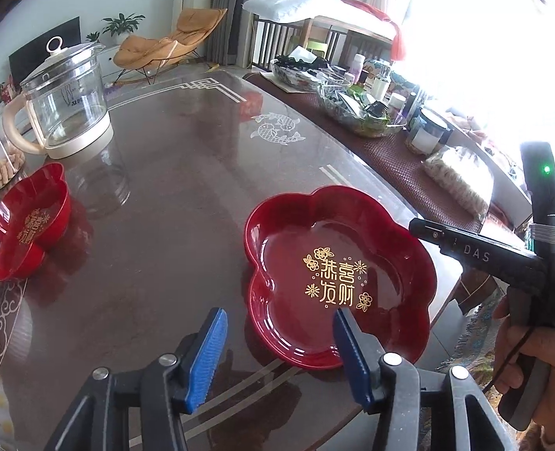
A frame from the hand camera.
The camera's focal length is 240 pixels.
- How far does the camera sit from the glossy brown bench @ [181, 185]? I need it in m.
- 0.269 m
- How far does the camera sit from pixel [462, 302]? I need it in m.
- 0.382 m
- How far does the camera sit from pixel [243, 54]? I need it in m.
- 1.890 m
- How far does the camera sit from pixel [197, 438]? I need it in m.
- 0.121 m
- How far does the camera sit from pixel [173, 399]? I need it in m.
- 0.055 m
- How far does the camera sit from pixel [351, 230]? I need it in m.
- 0.238 m
